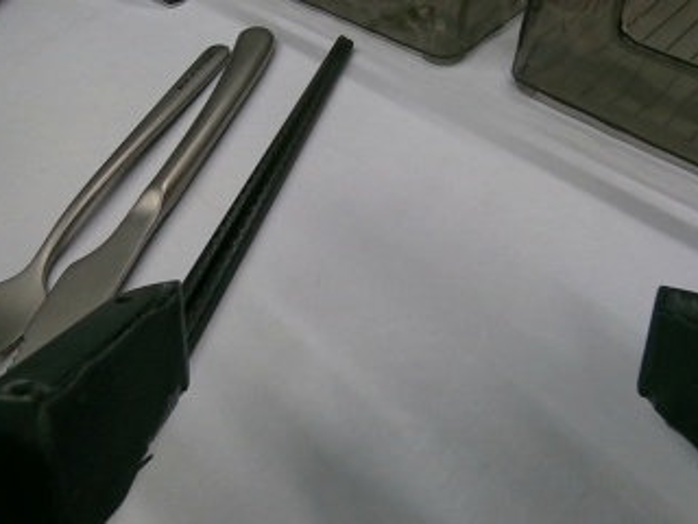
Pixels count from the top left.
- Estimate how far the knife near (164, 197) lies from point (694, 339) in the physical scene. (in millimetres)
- 154 millimetres
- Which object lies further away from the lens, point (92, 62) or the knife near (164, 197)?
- point (92, 62)
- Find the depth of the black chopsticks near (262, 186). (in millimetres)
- 166 millimetres
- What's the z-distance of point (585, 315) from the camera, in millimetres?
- 128 millimetres
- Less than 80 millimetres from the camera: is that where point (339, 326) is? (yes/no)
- no
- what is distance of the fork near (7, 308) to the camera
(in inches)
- 6 inches
